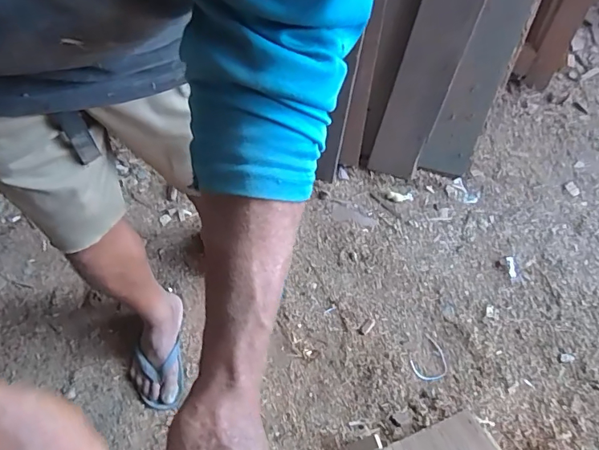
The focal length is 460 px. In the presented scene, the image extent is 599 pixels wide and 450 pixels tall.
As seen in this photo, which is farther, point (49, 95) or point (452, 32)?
point (452, 32)

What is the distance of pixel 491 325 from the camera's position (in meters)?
1.078

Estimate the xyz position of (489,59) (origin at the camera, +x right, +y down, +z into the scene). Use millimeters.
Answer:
(442, -382, 1122)

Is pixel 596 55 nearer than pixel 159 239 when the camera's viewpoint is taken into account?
No

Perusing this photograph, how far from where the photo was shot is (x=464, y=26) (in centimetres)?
106.7

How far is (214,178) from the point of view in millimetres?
304

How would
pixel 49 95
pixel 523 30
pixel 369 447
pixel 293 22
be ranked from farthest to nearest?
1. pixel 523 30
2. pixel 369 447
3. pixel 49 95
4. pixel 293 22

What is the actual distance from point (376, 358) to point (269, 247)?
0.809m

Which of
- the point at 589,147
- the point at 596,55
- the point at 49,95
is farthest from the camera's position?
the point at 596,55

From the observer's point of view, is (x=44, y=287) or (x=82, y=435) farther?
(x=44, y=287)

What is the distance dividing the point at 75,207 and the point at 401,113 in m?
0.871

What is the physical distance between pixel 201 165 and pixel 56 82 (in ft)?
0.782

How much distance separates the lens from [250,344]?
295 millimetres

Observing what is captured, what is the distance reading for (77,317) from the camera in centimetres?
104.9

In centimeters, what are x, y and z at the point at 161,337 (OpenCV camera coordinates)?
(-29.0, 23.9, 95.4)

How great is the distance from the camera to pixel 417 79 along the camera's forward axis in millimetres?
1177

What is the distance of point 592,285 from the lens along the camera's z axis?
114.2cm

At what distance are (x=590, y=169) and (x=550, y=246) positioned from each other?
0.288 meters

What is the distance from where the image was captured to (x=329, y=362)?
1.025 meters

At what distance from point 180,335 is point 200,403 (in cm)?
78.6

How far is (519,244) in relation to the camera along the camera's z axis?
46.88 inches

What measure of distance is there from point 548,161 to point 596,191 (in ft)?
0.496

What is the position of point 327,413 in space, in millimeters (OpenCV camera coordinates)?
(59, 407, 968)
